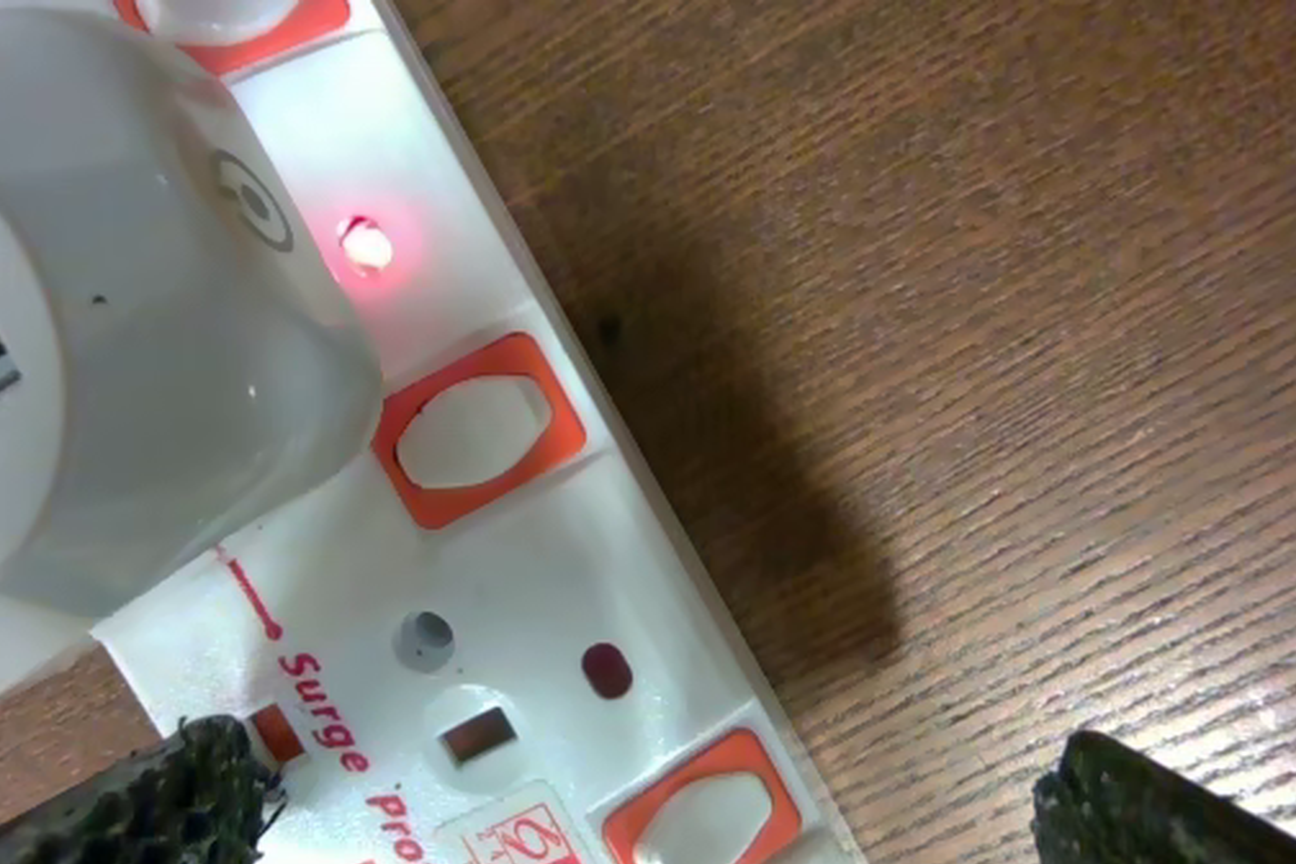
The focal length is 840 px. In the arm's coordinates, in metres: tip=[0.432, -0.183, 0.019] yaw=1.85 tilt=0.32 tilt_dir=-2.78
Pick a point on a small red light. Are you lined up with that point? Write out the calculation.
Small red light: at (369, 245)
Spot straight below the gripper: (660, 748)
Offset right in the picture ≈ -0.032 m
Offset up in the picture ≈ 0.059 m
Picture right, in the arm's axes = (cos(yaw), sin(yaw)) = (cos(1.85), sin(1.85)) = (-0.276, 0.961)
Picture up, in the arm's axes = (-sin(yaw), cos(yaw)) = (-0.961, -0.276)
Move = offset right × picture right + offset up × picture up = -0.032 × (-0.276, 0.961) + 0.059 × (-0.961, -0.276) = (-0.048, -0.047) m
Target = tip + move = (0.432, -0.183) + (-0.048, -0.047) = (0.384, -0.230) m
Length of the move = √((-0.048)² + (-0.047)²) = 0.067 m
Lined up (within 0.02 m)? 0.067 ≥ 0.02, so no
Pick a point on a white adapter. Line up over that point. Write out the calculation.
White adapter: at (78, 335)
Spot straight below the gripper: (660, 748)
Offset right in the picture ≈ -0.046 m
Offset up in the picture ≈ 0.047 m
Picture right, in the arm's axes = (cos(yaw), sin(yaw)) = (cos(1.85), sin(1.85)) = (-0.276, 0.961)
Picture up, in the arm's axes = (-sin(yaw), cos(yaw)) = (-0.961, -0.276)
Move = offset right × picture right + offset up × picture up = -0.046 × (-0.276, 0.961) + 0.047 × (-0.961, -0.276) = (-0.032, -0.057) m
Target = tip + move = (0.432, -0.183) + (-0.032, -0.057) = (0.400, -0.240) m
Length of the move = √((-0.032)² + (-0.057)²) = 0.065 m
Lined up before the move (within 0.02 m)? 0.065 ≥ 0.02, so no
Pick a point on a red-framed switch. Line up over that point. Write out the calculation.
Red-framed switch: at (477, 430)
Spot straight below the gripper: (660, 748)
Offset right in the picture ≈ -0.020 m
Offset up in the picture ≈ 0.038 m
Picture right, in the arm's axes = (cos(yaw), sin(yaw)) = (cos(1.85), sin(1.85)) = (-0.276, 0.961)
Picture up, in the arm's axes = (-sin(yaw), cos(yaw)) = (-0.961, -0.276)
Move = offset right × picture right + offset up × picture up = -0.020 × (-0.276, 0.961) + 0.038 × (-0.961, -0.276) = (-0.031, -0.030) m
Target = tip + move = (0.432, -0.183) + (-0.031, -0.030) = (0.401, -0.213) m
Length of the move = √((-0.031)² + (-0.030)²) = 0.043 m
Lined up before the move (within 0.02 m)? 0.043 ≥ 0.02, so no
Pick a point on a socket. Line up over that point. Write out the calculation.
Socket: at (520, 579)
Spot straight below the gripper: (660, 748)
Offset right in the picture ≈ -0.016 m
Offset up in the picture ≈ 0.020 m
Picture right, in the arm's axes = (cos(yaw), sin(yaw)) = (cos(1.85), sin(1.85)) = (-0.276, 0.961)
Picture up, in the arm's axes = (-sin(yaw), cos(yaw)) = (-0.961, -0.276)
Move = offset right × picture right + offset up × picture up = -0.016 × (-0.276, 0.961) + 0.020 × (-0.961, -0.276) = (-0.015, -0.021) m
Target = tip + move = (0.432, -0.183) + (-0.015, -0.021) = (0.417, -0.204) m
Length of the move = √((-0.015)² + (-0.021)²) = 0.026 m
Lined up before the move (within 0.02 m)? 0.026 ≥ 0.02, so no
